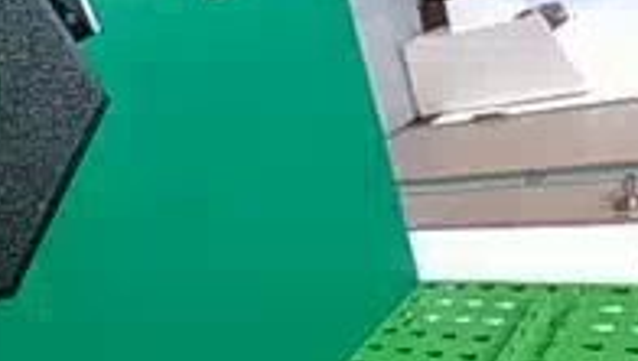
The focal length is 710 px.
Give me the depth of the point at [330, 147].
approx. 1.09 metres
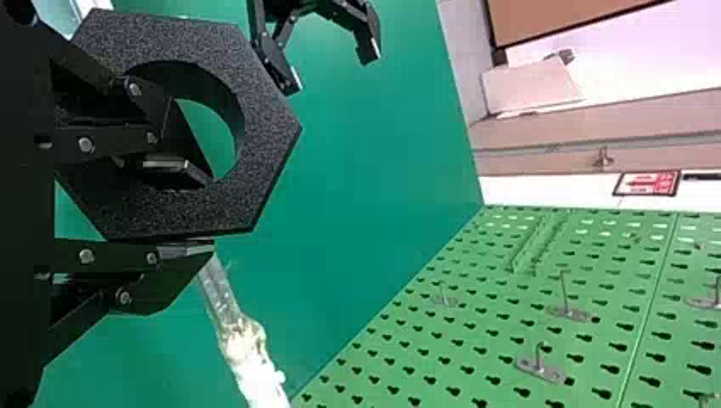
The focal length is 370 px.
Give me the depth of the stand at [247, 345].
approx. 0.33 metres
